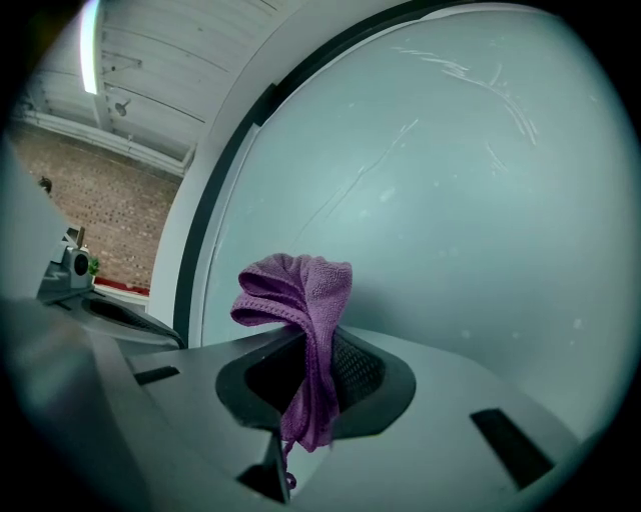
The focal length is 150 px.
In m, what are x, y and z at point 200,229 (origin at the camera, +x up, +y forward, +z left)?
(0.095, 0.510, 0.481)

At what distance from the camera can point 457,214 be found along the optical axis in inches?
3.07

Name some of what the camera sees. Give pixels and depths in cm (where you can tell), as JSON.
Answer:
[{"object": "cloth", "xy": [299, 300], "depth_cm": 10.0}, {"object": "brick wall", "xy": [111, 210]}]

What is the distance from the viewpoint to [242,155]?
0.635 m

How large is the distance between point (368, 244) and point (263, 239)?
18.3cm

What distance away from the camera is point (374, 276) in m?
0.108

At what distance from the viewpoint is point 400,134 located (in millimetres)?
118

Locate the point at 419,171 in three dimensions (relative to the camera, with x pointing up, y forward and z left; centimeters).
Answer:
(6.6, 10.1, -7.9)

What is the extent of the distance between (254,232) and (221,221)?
0.427 m

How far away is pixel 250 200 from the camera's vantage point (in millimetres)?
354

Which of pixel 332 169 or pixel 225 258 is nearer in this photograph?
pixel 332 169

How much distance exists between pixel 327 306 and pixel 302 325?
20mm

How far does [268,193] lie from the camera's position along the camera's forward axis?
282 millimetres

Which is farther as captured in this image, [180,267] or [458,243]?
[180,267]

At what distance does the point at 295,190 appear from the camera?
0.698ft

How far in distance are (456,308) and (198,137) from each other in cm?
253.2

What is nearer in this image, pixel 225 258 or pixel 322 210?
pixel 322 210

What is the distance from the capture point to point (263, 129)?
60.7 centimetres
